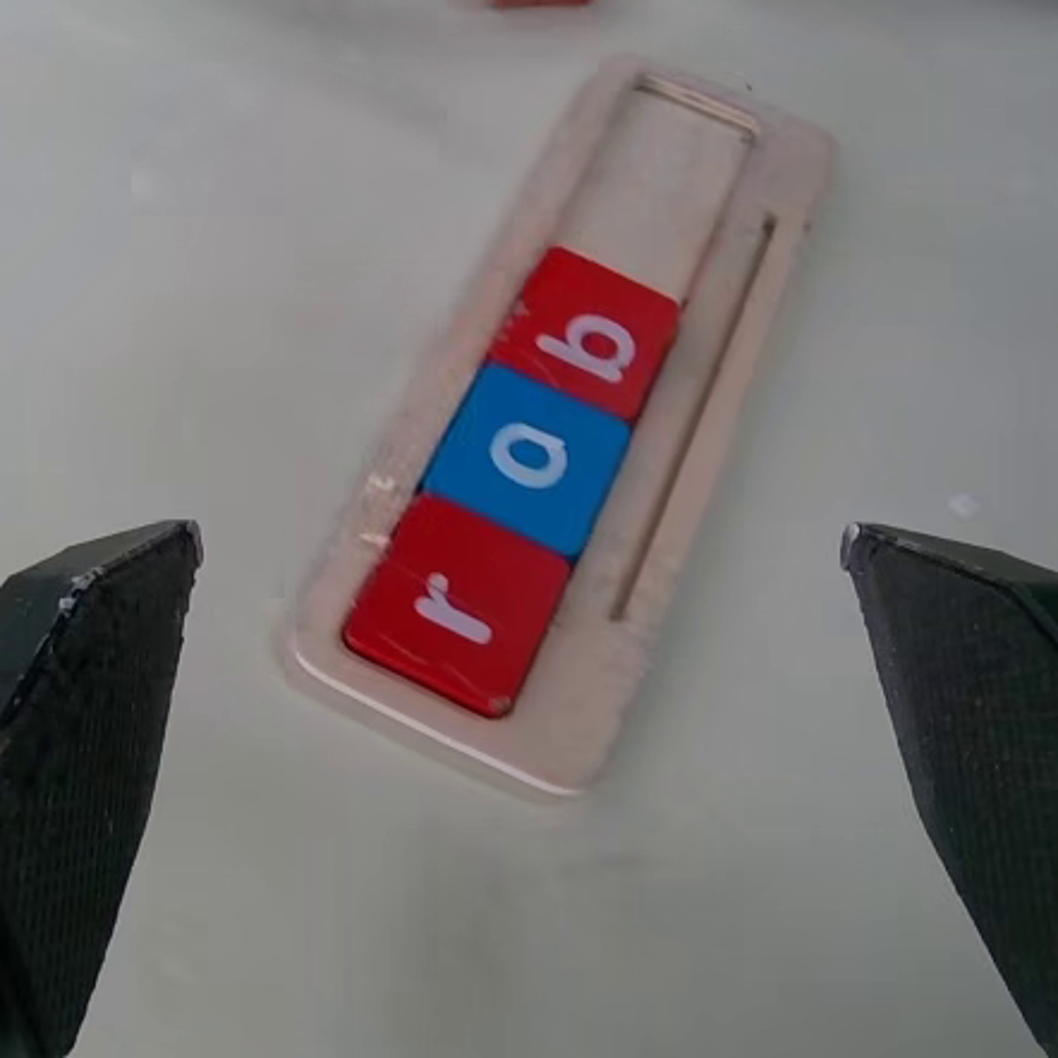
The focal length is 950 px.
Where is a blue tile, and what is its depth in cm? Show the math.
Position in the image: (525, 458)
Opposite edges: (452, 420), (607, 495)
Apparent size = sqrt((607 - 452)^2 + (495 - 420)^2) = 172 px
Physical size: about 3.1 cm
Distance from the camera = focal length * physical size / apparent size = 950 * 3.1 / 172 = 17.1 cm
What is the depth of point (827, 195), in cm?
21.5
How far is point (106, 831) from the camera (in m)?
0.076
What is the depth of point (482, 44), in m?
0.225
